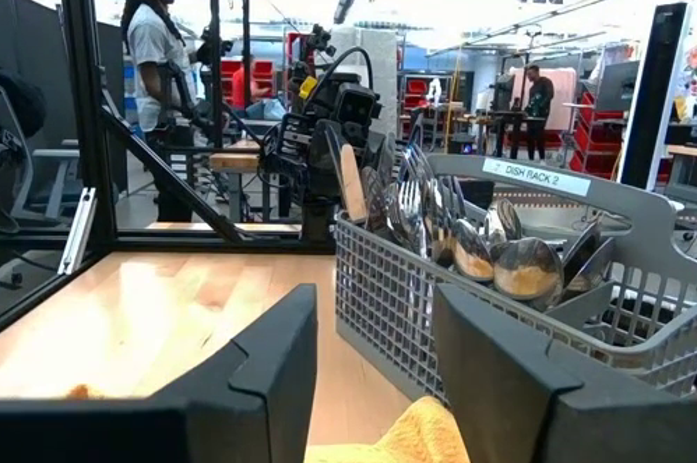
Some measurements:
the yellow cloth near x=419, y=455 forward offset from the jaw tips along the gripper's axis	145 millimeters.
required vertical TCP shift to the yellow cloth near x=419, y=455, wrist frame	203 millimeters down.
lateral gap from the gripper to the yellow cloth near x=419, y=455	51 millimeters to the right.
